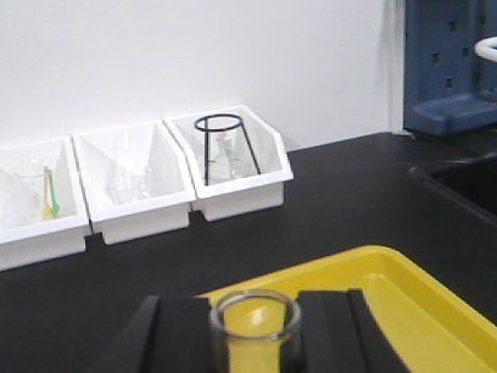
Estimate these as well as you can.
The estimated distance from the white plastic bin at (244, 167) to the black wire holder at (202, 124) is 10 cm.
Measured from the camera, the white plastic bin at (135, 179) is 107 cm away.
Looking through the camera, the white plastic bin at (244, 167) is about 102 cm away.
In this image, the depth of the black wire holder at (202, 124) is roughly 100 cm.
